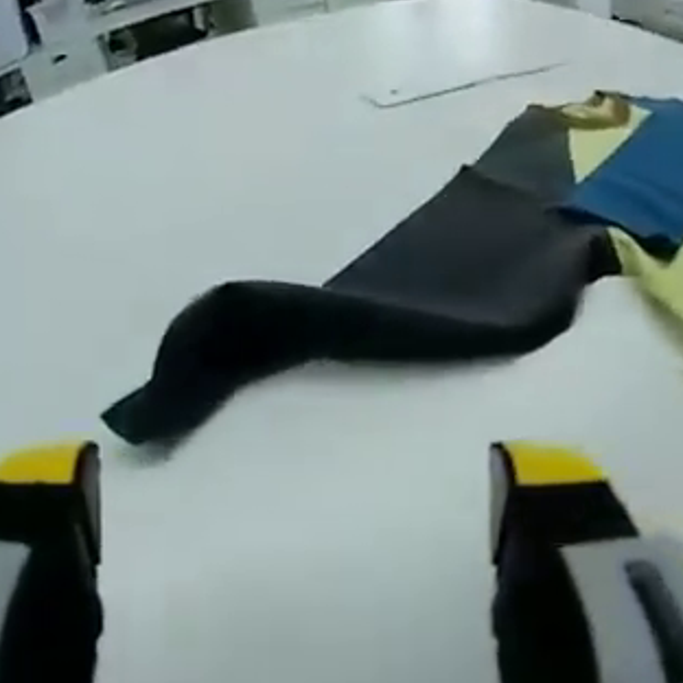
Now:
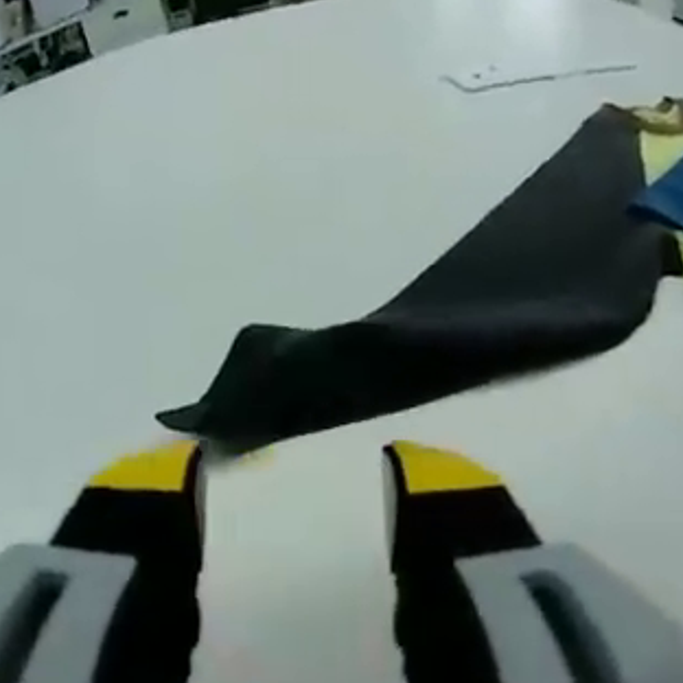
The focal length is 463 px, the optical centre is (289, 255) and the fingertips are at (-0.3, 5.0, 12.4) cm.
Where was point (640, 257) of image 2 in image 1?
[569, 259]
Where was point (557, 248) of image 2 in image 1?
[473, 257]
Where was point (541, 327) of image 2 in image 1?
[464, 330]
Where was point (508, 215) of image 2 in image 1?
[423, 225]
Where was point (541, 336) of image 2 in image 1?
[464, 339]
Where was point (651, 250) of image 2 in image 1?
[581, 252]
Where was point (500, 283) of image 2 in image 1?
[421, 287]
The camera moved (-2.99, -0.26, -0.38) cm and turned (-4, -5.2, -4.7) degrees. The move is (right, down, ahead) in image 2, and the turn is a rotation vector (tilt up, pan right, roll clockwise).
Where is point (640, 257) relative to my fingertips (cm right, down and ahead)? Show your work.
Same point in image 1: (569, 259)
Lens distortion: too large to triangulate
Depth: about 21.6 cm
Right of the camera: about 20.8 cm
Down from the camera: about 0.1 cm
From the fingertips = (right, down, depth) - fingertips = (20.8, 0.1, 21.6) - (-0.3, 5.0, 12.4) = (21.1, -4.9, 9.2) cm
Would closing now pinch that exact spot? no
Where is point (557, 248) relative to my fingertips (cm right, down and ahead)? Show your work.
Same point in image 1: (473, 257)
Lens distortion: too large to triangulate
Depth: about 24.3 cm
Right of the camera: about 16.0 cm
Down from the camera: about -0.4 cm
From the fingertips = (right, down, depth) - fingertips = (16.0, -0.4, 24.3) - (-0.3, 5.0, 12.4) = (16.3, -5.4, 11.9) cm
Would closing now pinch that exact spot? no
